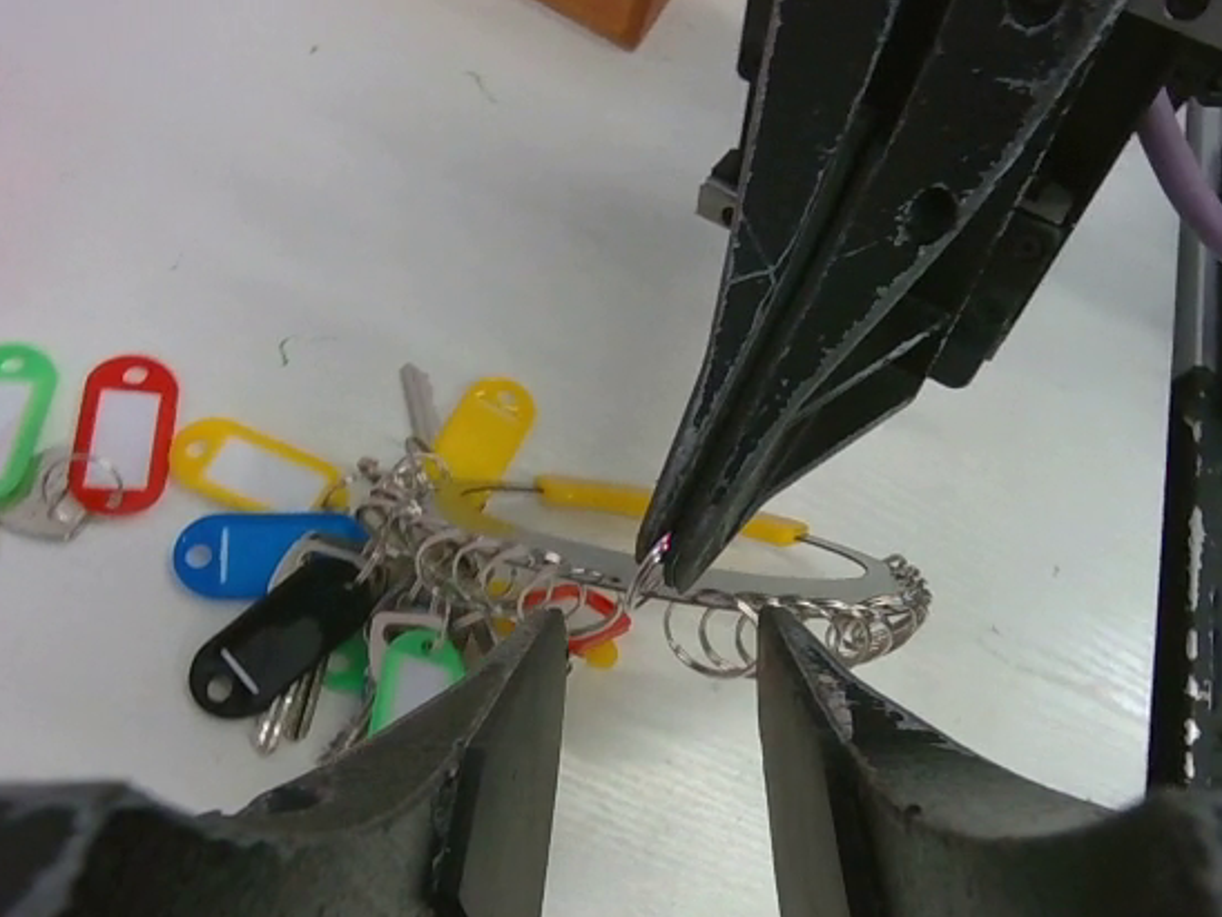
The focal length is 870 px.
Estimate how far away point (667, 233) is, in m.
0.320
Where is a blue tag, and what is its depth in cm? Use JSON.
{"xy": [228, 554], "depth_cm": 22.2}
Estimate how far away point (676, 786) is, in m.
0.239
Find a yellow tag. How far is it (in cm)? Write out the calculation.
Position in the image: (235, 465)
Edges: (174, 439), (321, 503)
Size in pixels = √((321 − 174)² + (503 − 439)²) = 160 px
Physical size ≈ 4.3 cm
Depth = focal length × physical size ÷ size in pixels = 870 × 4.3 ÷ 160 = 23.4 cm
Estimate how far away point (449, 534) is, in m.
0.199
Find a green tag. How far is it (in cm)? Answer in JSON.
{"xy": [1, 393], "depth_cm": 22.4}
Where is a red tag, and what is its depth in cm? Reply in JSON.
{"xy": [130, 393], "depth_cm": 23.5}
